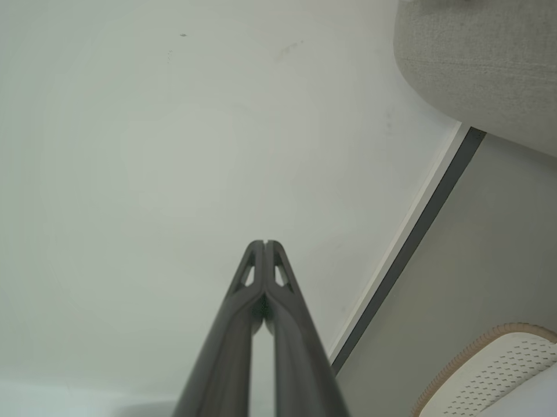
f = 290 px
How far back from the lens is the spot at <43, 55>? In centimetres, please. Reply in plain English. From the lens, the spot at <43, 55> is about 43.2 cm away.
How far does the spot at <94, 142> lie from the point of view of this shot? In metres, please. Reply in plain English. The spot at <94, 142> has a depth from the camera of 0.502 m.
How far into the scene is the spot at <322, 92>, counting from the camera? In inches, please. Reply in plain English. The camera sees the spot at <322, 92> at a depth of 20.4 in.
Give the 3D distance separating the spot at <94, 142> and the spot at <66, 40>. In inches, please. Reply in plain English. The actual distance between the spot at <94, 142> and the spot at <66, 40> is close to 6.3 in.
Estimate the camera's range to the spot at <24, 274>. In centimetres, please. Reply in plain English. Along the camera's viewing axis, the spot at <24, 274> is 60.4 cm out.
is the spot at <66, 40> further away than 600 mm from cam No
